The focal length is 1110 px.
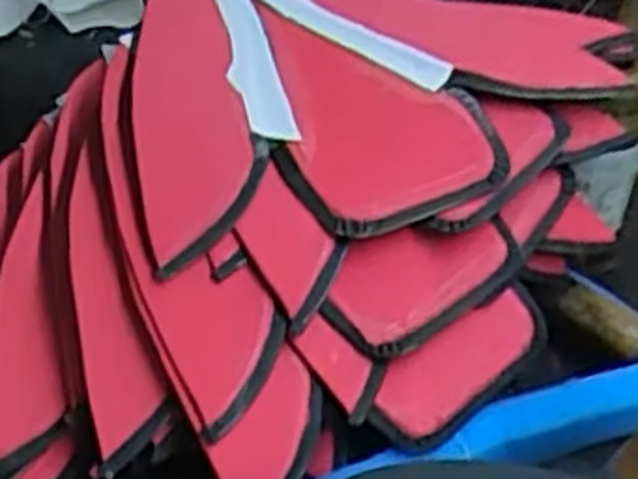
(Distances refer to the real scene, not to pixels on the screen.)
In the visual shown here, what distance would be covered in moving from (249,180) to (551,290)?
0.515 feet

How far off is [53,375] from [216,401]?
3.14 inches

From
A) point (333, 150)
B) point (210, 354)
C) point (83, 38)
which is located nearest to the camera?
point (210, 354)

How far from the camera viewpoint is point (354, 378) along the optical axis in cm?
46.1

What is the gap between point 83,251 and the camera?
0.492m

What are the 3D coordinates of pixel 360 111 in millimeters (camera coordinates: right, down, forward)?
(19, -59, 513)

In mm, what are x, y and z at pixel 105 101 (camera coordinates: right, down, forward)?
(-102, -66, 523)

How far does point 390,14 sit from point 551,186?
128 millimetres

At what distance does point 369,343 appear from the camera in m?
0.467

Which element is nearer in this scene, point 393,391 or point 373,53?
point 393,391

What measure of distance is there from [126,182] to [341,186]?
0.097m

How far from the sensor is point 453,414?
0.477 meters

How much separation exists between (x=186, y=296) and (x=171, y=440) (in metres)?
0.059

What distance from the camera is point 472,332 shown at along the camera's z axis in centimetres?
48.7

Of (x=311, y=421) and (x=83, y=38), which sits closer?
(x=311, y=421)

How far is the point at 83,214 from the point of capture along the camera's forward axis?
0.506 meters

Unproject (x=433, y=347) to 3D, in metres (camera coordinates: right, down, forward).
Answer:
(0.047, 0.045, 0.478)

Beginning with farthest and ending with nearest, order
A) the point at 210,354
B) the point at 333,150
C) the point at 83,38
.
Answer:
the point at 83,38
the point at 333,150
the point at 210,354

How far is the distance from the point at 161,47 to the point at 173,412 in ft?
0.589

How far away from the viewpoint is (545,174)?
0.514 meters

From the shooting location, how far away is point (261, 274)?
463 millimetres

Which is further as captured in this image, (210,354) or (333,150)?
(333,150)

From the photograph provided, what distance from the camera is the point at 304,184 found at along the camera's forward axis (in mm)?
486
